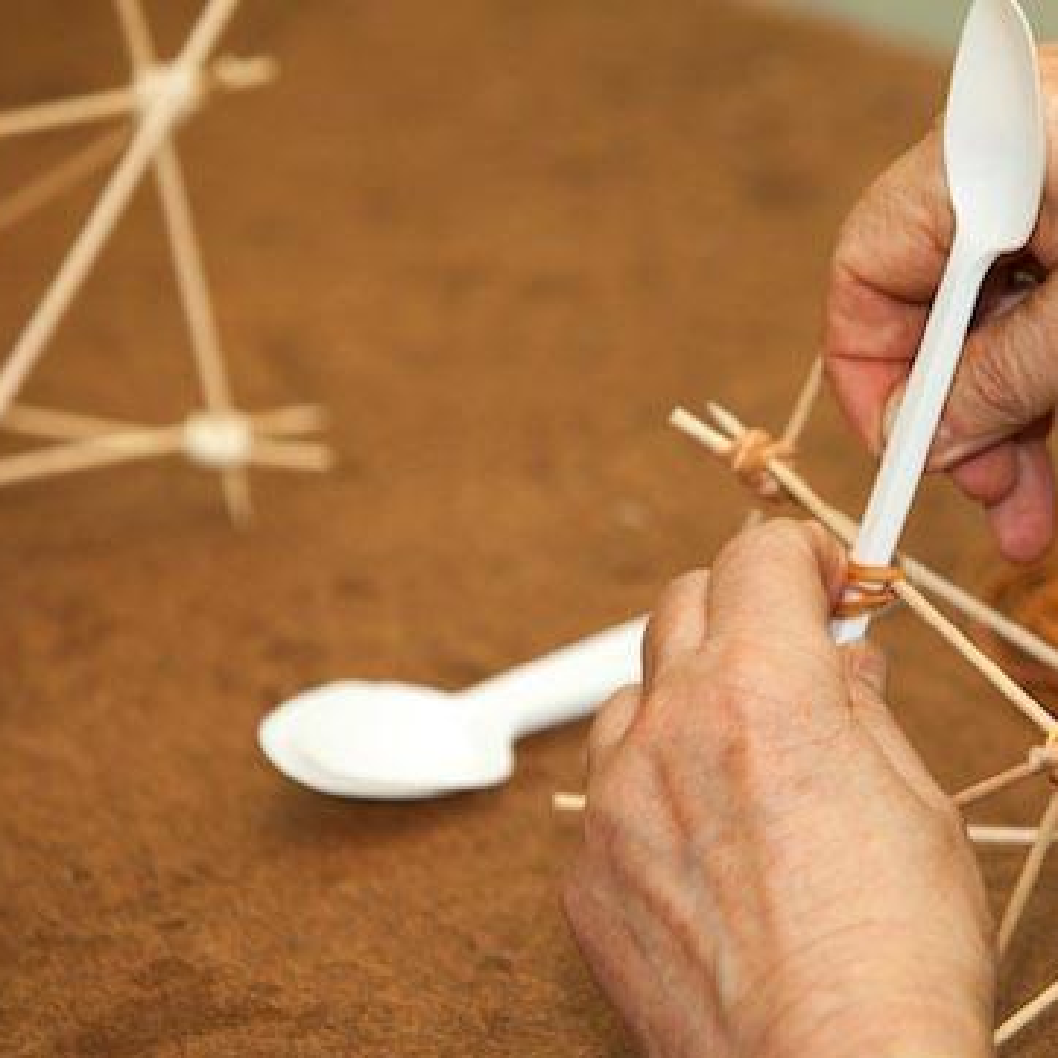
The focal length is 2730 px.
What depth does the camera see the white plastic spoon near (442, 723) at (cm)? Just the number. 61.9
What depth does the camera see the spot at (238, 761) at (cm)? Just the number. 62.9
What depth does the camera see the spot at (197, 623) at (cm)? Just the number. 68.3
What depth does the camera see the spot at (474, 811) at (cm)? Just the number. 61.8
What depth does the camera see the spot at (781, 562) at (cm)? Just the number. 51.0
